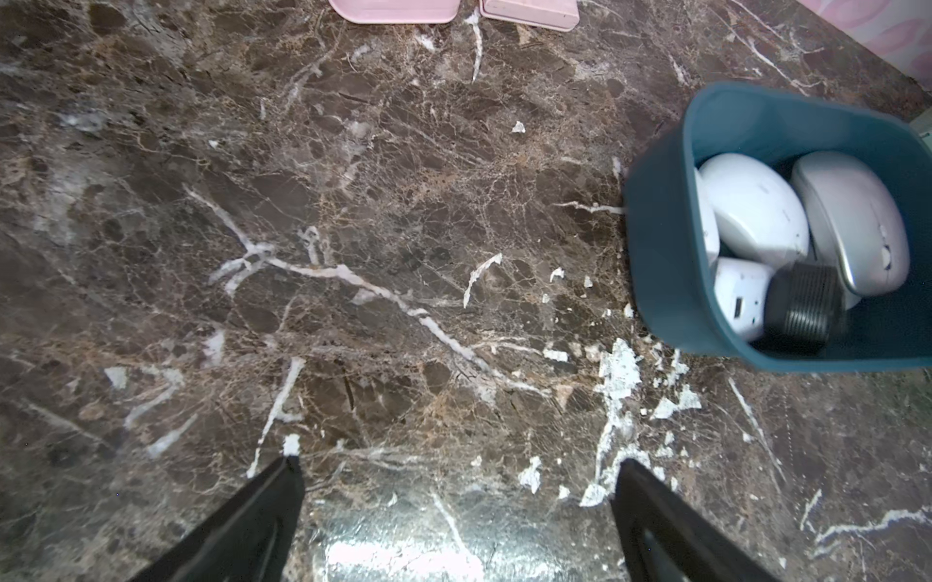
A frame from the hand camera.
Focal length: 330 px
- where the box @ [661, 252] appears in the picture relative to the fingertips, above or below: Above.
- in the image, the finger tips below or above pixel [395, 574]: Above.
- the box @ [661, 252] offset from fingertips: Right by 130 millimetres, up by 15 millimetres, forward by 131 millimetres.
